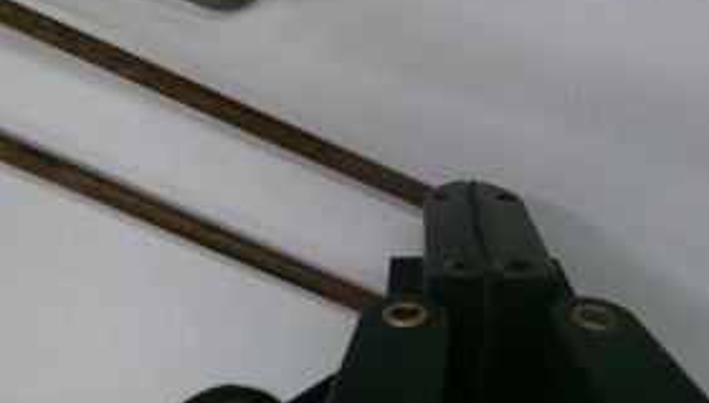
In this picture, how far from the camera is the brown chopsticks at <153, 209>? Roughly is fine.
13 cm
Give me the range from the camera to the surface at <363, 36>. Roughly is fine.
14 cm
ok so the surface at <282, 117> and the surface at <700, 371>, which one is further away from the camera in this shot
the surface at <282, 117>
